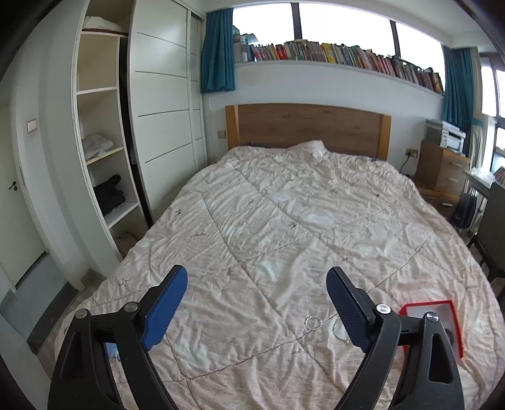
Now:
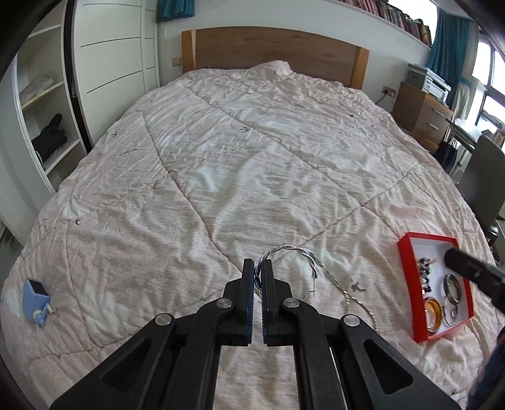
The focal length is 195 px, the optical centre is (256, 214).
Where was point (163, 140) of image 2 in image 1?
[228, 230]
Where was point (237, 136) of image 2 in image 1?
[287, 232]
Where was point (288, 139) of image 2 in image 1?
[325, 234]
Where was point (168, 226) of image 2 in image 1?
[245, 304]
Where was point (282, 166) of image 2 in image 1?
[321, 260]
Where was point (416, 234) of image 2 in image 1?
[413, 304]
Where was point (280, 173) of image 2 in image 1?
[319, 267]
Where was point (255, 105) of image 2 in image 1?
[297, 194]
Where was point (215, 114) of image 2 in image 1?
[267, 206]
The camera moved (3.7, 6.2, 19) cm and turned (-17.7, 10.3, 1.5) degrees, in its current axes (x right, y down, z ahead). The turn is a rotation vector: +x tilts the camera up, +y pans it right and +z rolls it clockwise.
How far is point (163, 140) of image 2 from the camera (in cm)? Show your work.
Match in image 1: (228, 230)
Lens distortion: too large to triangulate
Estimated depth ≈ 51.0 cm
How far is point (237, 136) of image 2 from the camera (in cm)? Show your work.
Match in image 1: (287, 232)
Lens distortion: too large to triangulate
Estimated depth ≈ 51.2 cm
